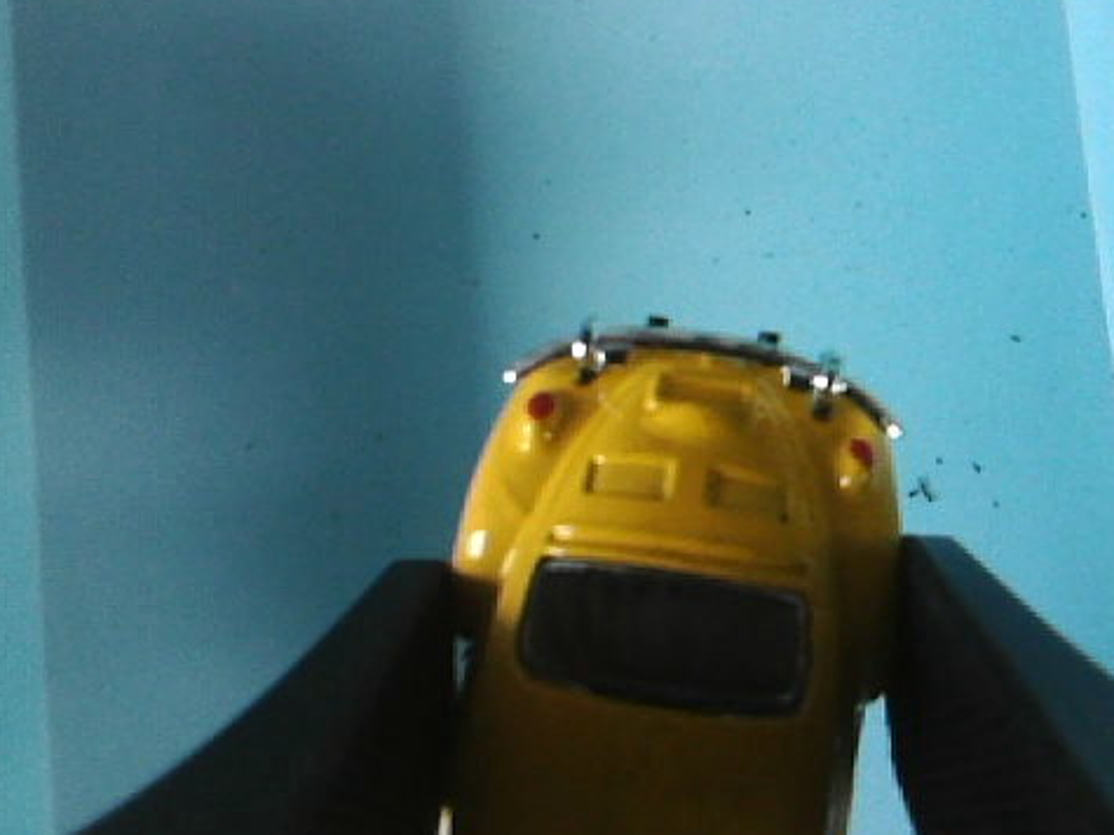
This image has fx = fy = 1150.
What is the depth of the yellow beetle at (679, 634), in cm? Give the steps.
True span ≈ 3.9 cm
Opposite edges: (470, 628), (885, 641)
Apparent span = √((885 - 470)² + (641 - 628)²) = 415 px
Depth = focal length × true span / apparent span = 1150 × 3.9 / 415 = 10.8 cm
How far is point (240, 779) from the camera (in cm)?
7.4
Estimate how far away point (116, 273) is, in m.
0.240
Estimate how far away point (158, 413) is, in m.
0.238
